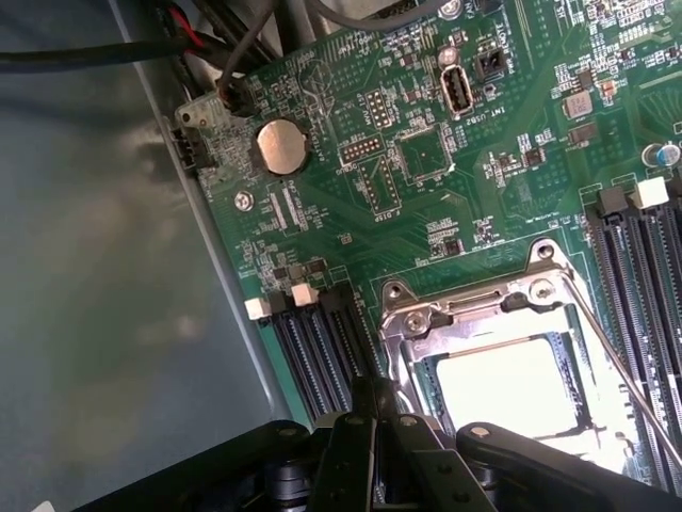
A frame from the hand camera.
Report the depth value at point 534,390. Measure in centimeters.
It's about 15.5 cm away.
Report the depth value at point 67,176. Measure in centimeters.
It's about 12.0 cm away.
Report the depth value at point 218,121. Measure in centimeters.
It's about 16.7 cm away.
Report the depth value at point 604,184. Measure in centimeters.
It's about 14.0 cm away.
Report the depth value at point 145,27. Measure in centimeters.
It's about 16.8 cm away.
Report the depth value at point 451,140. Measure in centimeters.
It's about 14.8 cm away.
